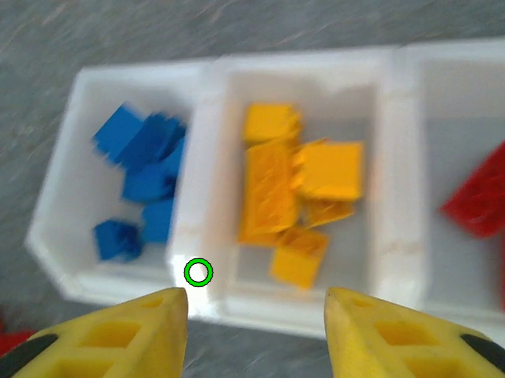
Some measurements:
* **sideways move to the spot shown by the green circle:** 0.035 metres to the left.
